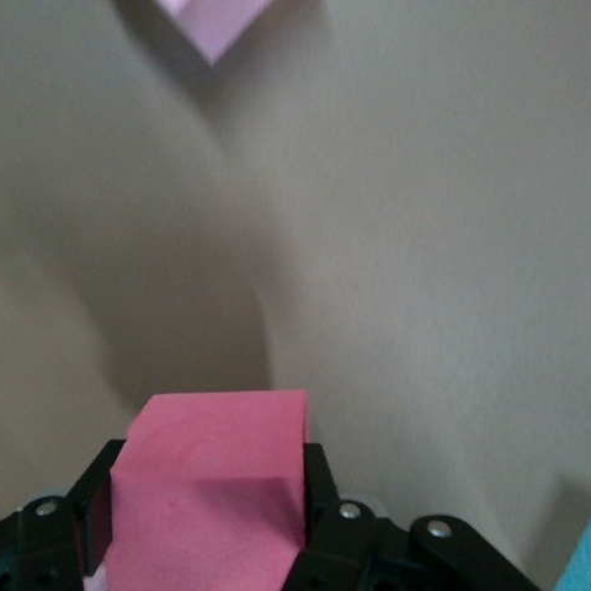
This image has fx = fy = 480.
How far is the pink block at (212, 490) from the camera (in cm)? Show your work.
Actual span ≈ 5.2 cm
Edge pixels: (112, 490), (303, 490)
Apparent span = 303 - 112 = 191 px
Distance = focal length × actual span / apparent span = 480 × 5.2 / 191 = 13.1 cm
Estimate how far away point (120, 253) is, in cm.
22.3
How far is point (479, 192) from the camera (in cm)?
20.0
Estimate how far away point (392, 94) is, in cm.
19.5
